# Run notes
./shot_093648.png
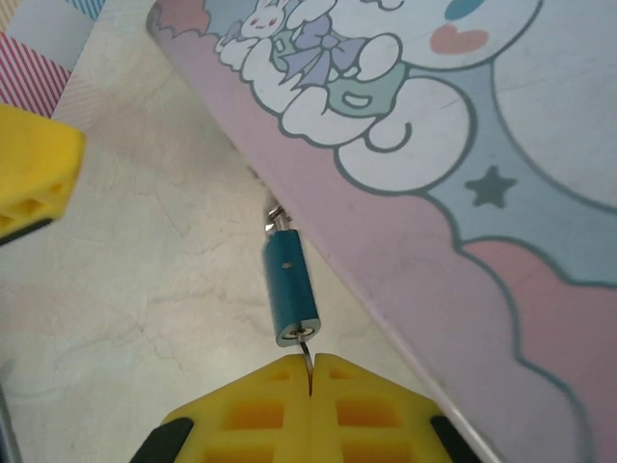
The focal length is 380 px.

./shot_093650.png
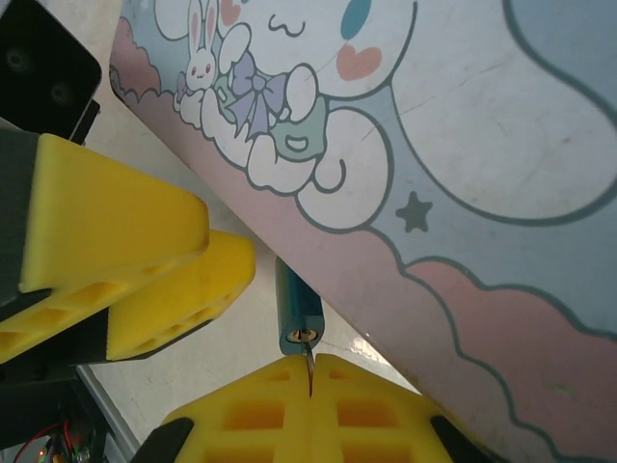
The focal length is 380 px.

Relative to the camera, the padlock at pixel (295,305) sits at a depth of 0.09 metres.
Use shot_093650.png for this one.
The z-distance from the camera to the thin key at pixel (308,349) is 0.09 metres.
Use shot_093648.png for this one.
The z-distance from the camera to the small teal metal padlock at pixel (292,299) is 0.09 metres.
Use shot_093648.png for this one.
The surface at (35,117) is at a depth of 0.13 metres.
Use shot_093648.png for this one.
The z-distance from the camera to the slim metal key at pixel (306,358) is 0.09 metres.
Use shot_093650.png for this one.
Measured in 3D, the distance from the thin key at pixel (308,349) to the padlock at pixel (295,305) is 0.01 metres.
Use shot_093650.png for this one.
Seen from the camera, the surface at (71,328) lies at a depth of 0.13 metres.
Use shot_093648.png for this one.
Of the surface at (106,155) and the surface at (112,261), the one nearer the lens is the surface at (112,261).
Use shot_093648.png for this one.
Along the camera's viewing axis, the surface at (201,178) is 0.26 metres out.
